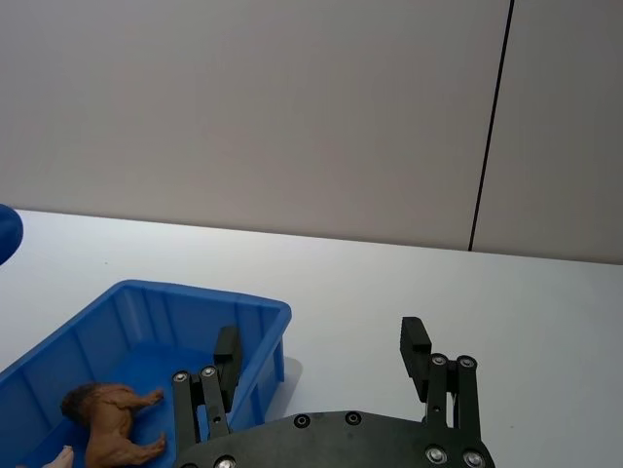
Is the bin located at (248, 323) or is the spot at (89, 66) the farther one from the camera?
The spot at (89, 66)
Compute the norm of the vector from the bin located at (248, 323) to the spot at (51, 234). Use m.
About 0.470 m
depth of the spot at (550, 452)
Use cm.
About 28.2 cm
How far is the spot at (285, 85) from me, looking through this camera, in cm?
About 51.8 cm
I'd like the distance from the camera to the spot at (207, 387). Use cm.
About 14.2 cm
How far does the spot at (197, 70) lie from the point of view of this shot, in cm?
About 53.8 cm
